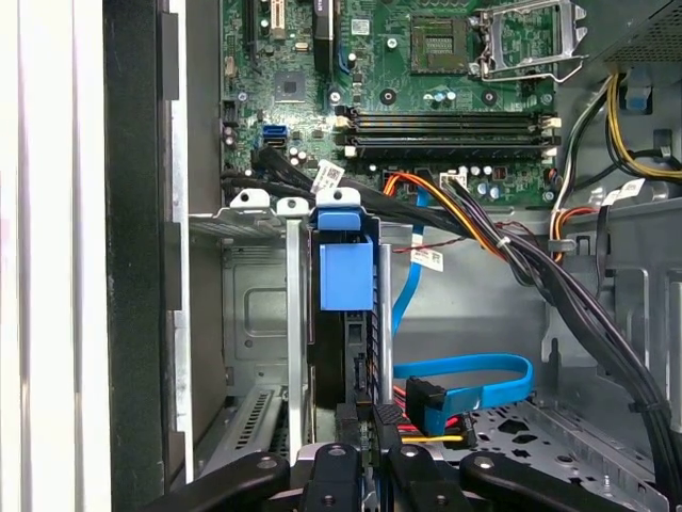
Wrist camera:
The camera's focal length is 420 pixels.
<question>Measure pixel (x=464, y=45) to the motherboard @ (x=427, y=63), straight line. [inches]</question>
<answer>1.2 inches.</answer>
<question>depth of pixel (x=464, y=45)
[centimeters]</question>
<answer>31.1 centimeters.</answer>
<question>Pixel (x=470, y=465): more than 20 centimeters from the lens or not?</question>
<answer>No.</answer>
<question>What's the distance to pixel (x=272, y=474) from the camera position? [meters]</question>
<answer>0.099 meters.</answer>
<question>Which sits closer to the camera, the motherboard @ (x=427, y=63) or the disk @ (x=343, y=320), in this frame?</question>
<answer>The disk.</answer>
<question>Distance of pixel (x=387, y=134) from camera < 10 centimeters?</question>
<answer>No.</answer>
